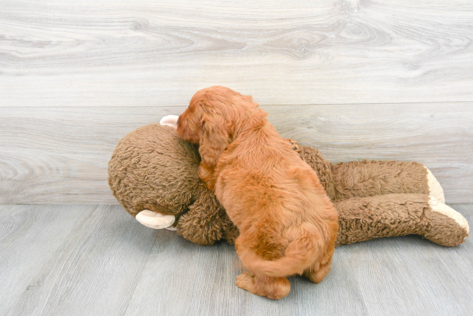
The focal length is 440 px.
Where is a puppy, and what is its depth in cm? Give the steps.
Pixel: (262, 191)
Endpoints: (207, 89), (317, 282)
Size in the image = sqrt((317 - 207)^2 + (282 - 89)^2) = 222 px
Physical size: about 32.2 cm
Depth = focal length * physical size / size in the image = 440 * 32.2 / 222 = 63.8 cm
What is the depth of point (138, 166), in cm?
71.3
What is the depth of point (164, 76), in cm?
79.8
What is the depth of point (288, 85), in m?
0.794
